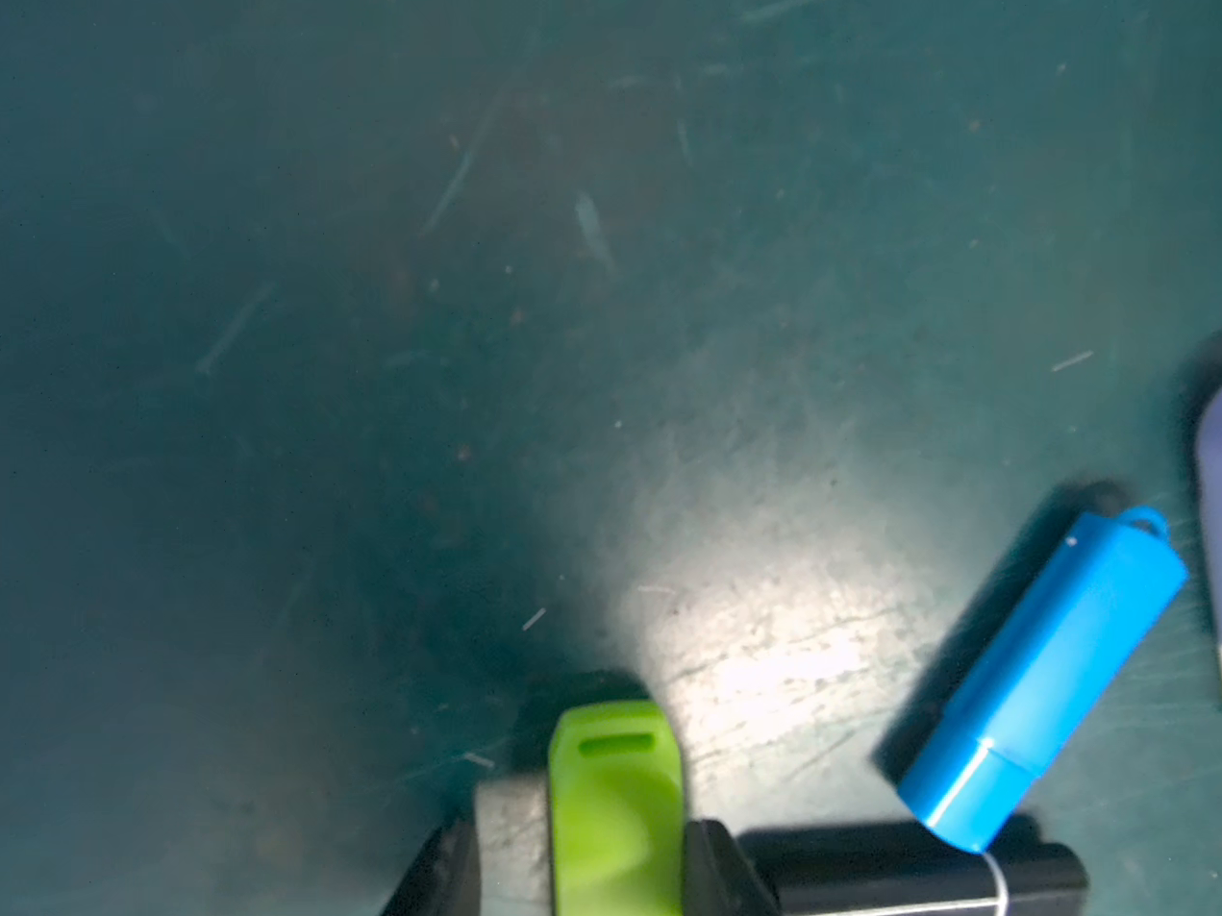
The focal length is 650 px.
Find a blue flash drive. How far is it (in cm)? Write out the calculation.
Pixel: (1109, 580)
Endpoints: (927, 826), (1158, 513)
Apparent size = √((1158 - 927)² + (826 - 513)²) = 389 px
True size ≈ 5.6 cm
Depth = focal length × true size / apparent size = 650 × 5.6 / 389 = 9.4 cm
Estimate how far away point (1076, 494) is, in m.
0.095
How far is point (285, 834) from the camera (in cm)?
9.2
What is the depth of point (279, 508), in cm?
8.1
